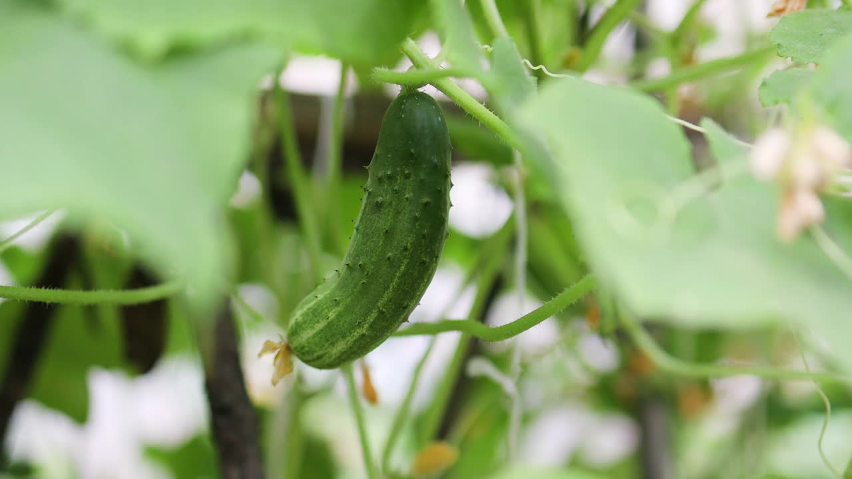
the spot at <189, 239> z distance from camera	27.6 cm
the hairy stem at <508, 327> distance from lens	42.4 cm
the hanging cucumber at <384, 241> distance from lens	44.4 cm
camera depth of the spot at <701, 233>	30.7 cm
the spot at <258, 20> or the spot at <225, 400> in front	the spot at <258, 20>
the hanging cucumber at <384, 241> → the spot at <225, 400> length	12.5 cm
